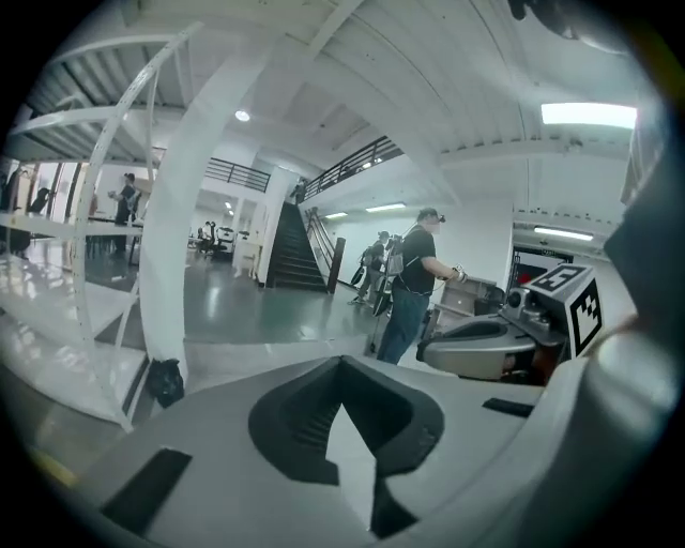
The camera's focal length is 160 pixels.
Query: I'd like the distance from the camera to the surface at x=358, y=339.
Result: Looks like 177.1cm.
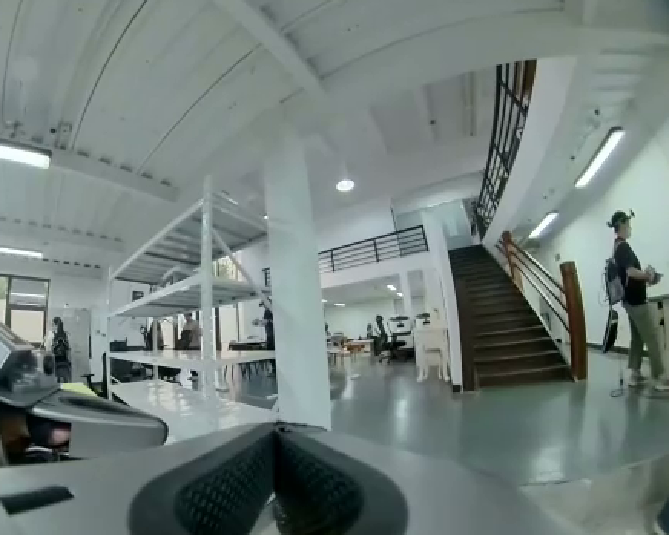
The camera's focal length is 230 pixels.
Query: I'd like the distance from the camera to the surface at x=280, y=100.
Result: Looks like 162.6cm.
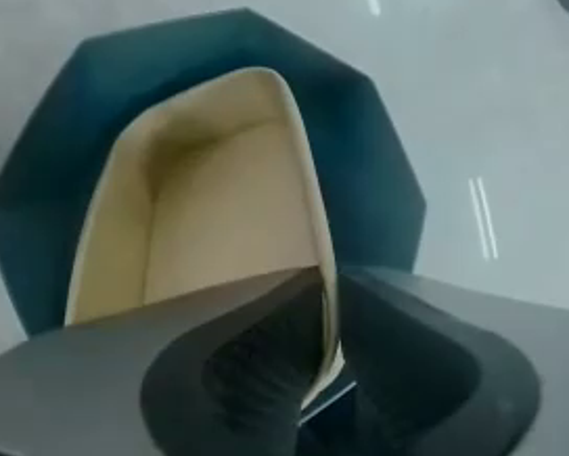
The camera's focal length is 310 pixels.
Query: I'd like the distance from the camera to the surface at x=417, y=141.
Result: Looks like 56.0cm.
